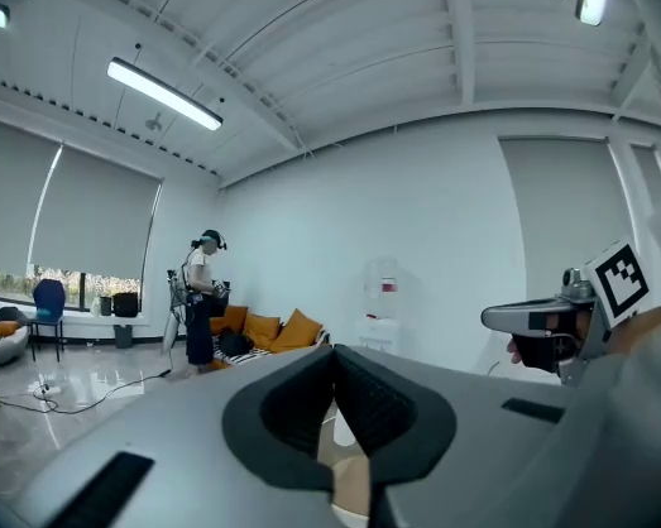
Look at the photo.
- Distance between the spot at pixel (x=225, y=85) and the spot at pixel (x=286, y=253) please
Measure in m. Reply in plain English.
- approx 1.81 metres
- Does the spot at pixel (x=301, y=183) lie beyond 5 metres of the camera? (yes/no)
- no
- Out of the spot at pixel (x=254, y=259) and the spot at pixel (x=403, y=210), which one is the farther away? Reply in plain English.
- My answer is the spot at pixel (x=254, y=259).
- What distance is there between the spot at pixel (x=301, y=183) and the spot at pixel (x=228, y=354)? Measure in m. Reply in plain English.
- I get 2.03 metres.
